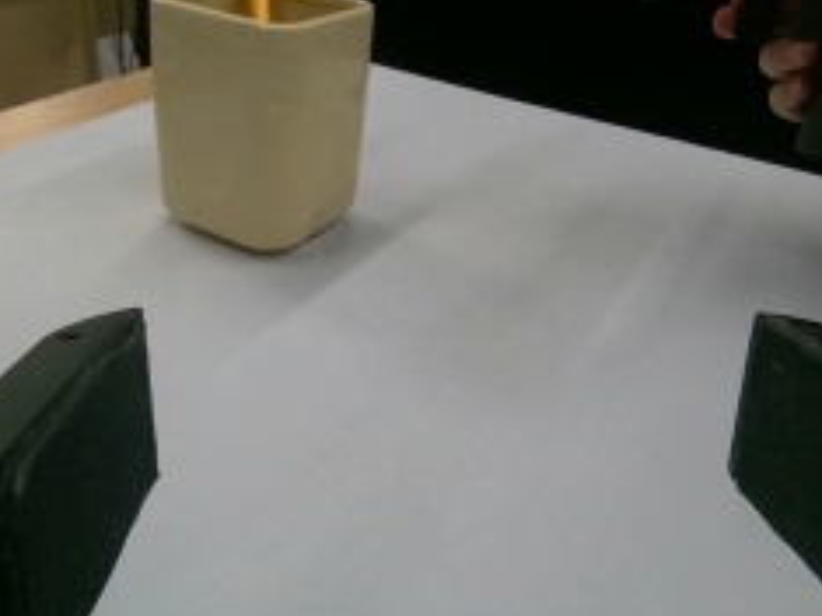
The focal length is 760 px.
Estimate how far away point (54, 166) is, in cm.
43.2
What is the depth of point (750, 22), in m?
0.35
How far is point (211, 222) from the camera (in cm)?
37.1
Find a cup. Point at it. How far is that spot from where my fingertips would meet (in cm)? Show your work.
Where the fingertips would meet: at (436, 389), depth ≈ 11.2 cm
Cup: at (257, 82), depth ≈ 32.3 cm
Ahead = object depth - fingertip depth = 32.3 - 11.2 = 21.1 cm
Right of the fingertips ≈ -5.6 cm
Down from the fingertips ≈ -11.9 cm
Distance = √(ahead² + right² + down²) = √(21.1² + (-5.6)² + (-11.9)²) = 24.9 cm
